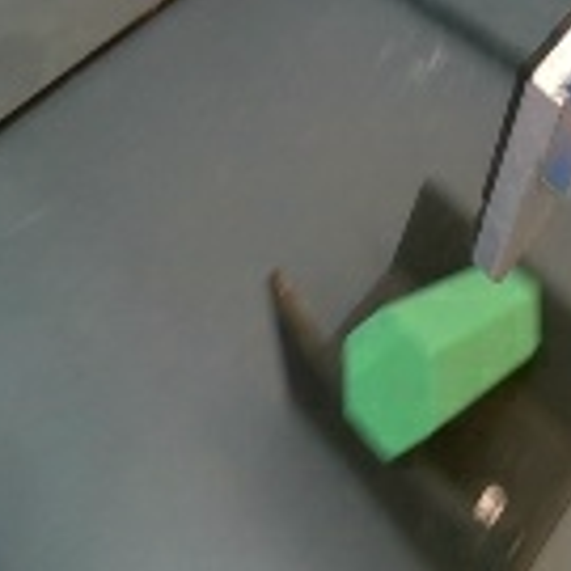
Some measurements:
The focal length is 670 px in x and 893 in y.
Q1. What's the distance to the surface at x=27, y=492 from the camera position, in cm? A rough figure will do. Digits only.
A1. 33

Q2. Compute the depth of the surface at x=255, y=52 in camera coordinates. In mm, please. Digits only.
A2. 455

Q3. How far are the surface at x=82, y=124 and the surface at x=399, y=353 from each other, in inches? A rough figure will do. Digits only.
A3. 11

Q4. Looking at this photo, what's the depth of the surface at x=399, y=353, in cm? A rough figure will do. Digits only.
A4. 24

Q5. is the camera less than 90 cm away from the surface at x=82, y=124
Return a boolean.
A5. true

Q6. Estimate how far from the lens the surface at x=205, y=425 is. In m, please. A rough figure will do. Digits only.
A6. 0.33

